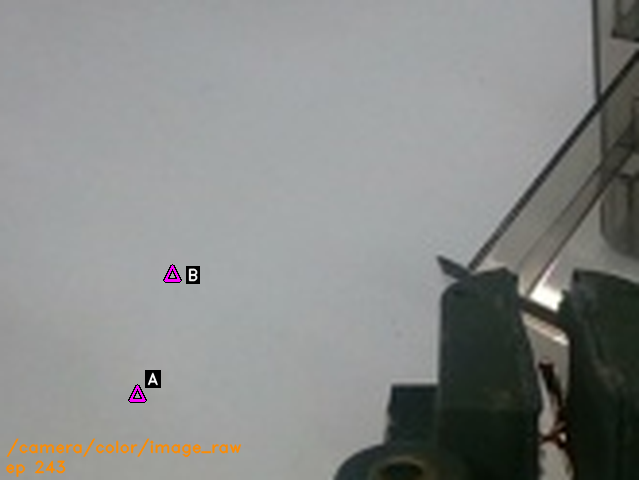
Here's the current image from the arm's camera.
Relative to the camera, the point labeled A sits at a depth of 10 inches.
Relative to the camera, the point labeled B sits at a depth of 11 inches.
